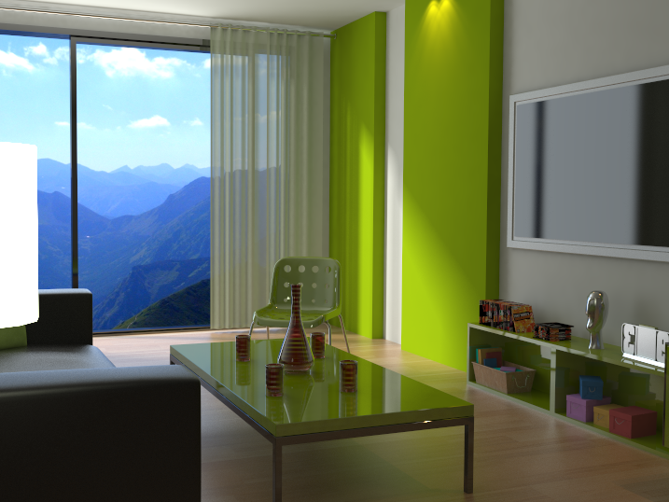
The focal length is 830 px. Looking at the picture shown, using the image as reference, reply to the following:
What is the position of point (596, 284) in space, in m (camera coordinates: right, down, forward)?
(1.40, 0.18, 4.48)

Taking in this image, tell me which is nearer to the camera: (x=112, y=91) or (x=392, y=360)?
(x=392, y=360)

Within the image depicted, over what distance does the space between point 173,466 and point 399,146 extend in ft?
14.8

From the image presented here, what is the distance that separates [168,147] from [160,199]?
81 cm

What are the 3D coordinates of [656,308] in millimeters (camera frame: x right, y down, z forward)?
(1573, 280, 4102)

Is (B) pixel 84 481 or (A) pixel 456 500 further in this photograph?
(A) pixel 456 500

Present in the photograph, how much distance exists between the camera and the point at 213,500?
122 inches

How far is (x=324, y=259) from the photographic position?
5343mm

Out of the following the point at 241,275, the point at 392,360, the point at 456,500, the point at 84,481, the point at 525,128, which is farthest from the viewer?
the point at 241,275

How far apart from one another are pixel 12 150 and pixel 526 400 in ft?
11.6

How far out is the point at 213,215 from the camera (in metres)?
6.98

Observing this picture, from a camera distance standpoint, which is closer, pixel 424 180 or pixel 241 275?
pixel 424 180

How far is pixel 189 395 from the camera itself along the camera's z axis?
2.31 metres

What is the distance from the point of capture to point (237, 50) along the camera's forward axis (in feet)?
22.8

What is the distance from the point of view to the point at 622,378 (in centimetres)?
427

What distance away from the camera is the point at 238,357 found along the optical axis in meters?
3.99

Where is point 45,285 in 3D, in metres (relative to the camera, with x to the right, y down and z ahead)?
(-4.39, 0.52, 12.44)

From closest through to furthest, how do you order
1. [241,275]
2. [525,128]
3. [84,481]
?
1. [84,481]
2. [525,128]
3. [241,275]

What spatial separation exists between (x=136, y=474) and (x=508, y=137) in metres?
3.54

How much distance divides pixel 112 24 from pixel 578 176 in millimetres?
4030

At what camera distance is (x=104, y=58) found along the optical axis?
41.2 ft

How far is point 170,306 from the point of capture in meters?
13.0

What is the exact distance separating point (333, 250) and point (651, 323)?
12.1ft
